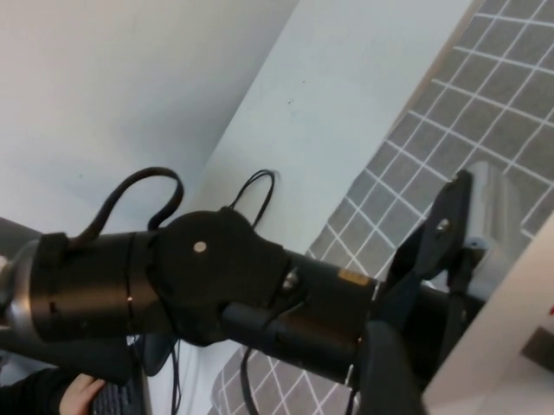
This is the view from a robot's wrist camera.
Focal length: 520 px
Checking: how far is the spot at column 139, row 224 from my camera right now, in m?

1.433

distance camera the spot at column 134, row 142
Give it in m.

1.331

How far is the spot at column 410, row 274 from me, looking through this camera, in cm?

24.7

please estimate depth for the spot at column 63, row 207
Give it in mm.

1376

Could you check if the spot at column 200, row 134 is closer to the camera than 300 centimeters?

Yes

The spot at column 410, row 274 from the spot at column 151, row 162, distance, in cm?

120.2

